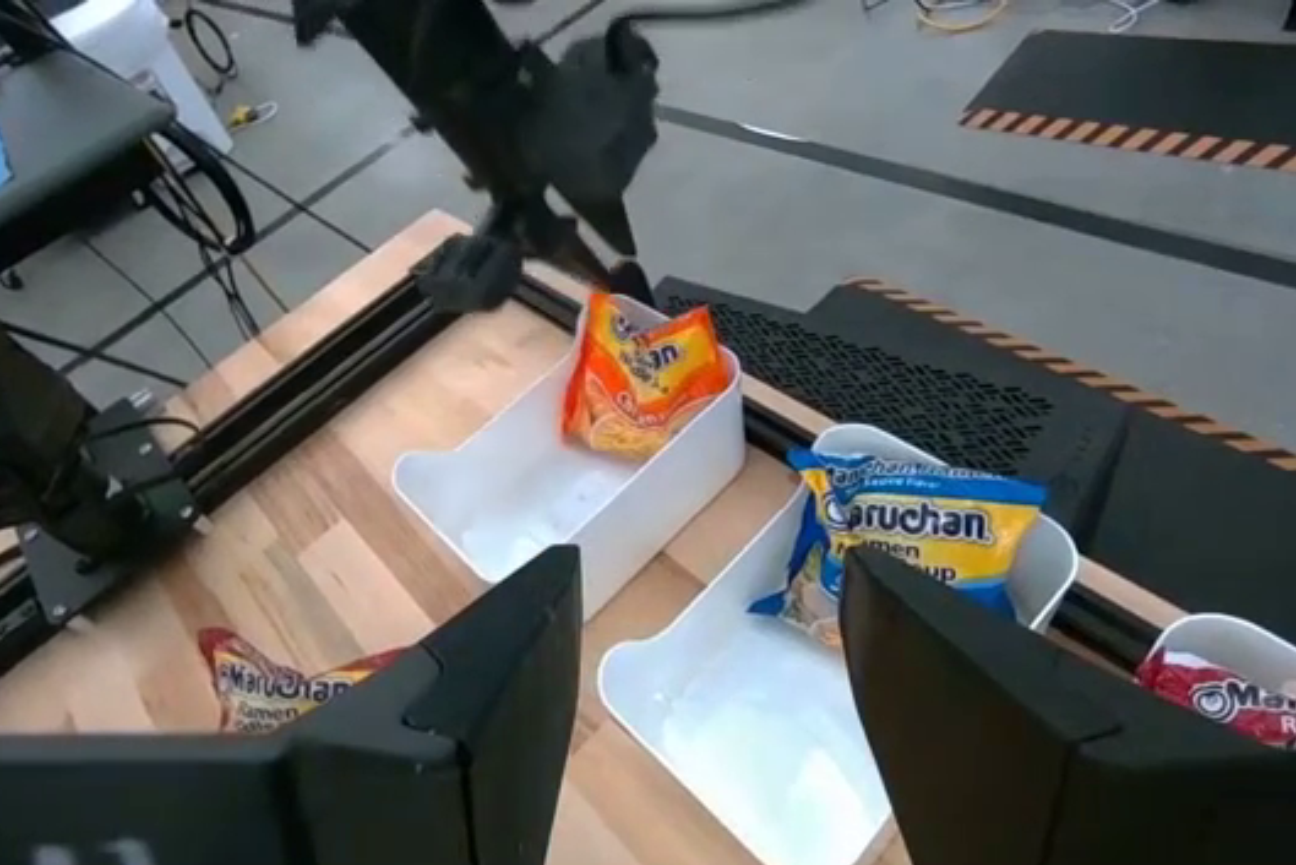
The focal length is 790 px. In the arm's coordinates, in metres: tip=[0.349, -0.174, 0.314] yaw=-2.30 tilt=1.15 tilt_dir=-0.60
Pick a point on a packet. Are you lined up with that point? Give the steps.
Packet: pixel (648, 378)
Going straight down, the gripper lands: below the image
Offset right in the image ≈ -0.070 m
Offset up in the image ≈ 0.311 m
Image right, in the arm's axes = (cos(yaw), sin(yaw)) = (cos(-2.30), sin(-2.30)) = (-0.666, -0.746)
Image up, in the arm's axes = (-sin(yaw), cos(yaw)) = (0.746, -0.666)
Move = offset right × image right + offset up × image up = -0.070 × (-0.666, -0.746) + 0.311 × (0.746, -0.666) = (0.279, -0.155) m
New position = tip + move = (0.349, -0.174) + (0.279, -0.155) = (0.628, -0.329) m
Length of the move = √(0.279² + (-0.155)²) = 0.319 m
Lined up (within 0.02 m)? 0.319 ≥ 0.02, so no
